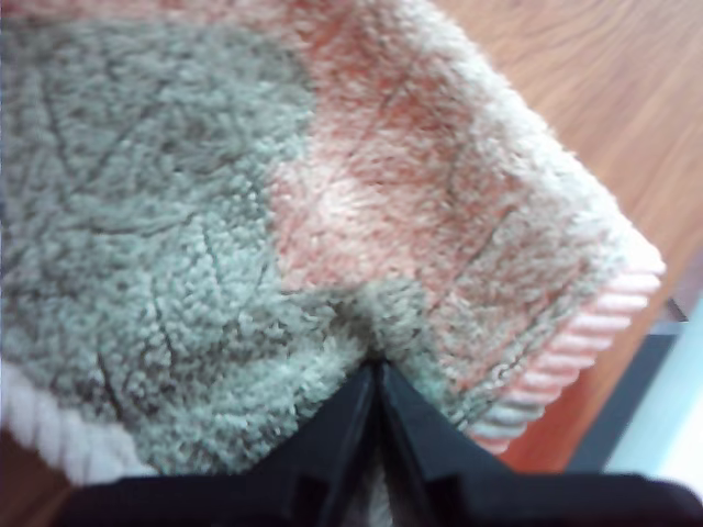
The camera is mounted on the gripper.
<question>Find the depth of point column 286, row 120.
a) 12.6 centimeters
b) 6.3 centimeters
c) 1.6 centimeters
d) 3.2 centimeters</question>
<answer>a</answer>
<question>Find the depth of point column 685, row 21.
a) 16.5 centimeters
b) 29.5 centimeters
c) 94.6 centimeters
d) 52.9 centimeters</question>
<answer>a</answer>
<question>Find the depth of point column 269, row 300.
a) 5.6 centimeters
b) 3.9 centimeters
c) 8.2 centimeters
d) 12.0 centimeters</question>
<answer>d</answer>
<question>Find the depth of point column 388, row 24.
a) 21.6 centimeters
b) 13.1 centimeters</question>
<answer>b</answer>
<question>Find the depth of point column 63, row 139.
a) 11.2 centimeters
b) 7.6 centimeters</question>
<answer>a</answer>
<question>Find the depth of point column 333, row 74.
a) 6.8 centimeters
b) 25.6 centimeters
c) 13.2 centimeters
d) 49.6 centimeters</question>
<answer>c</answer>
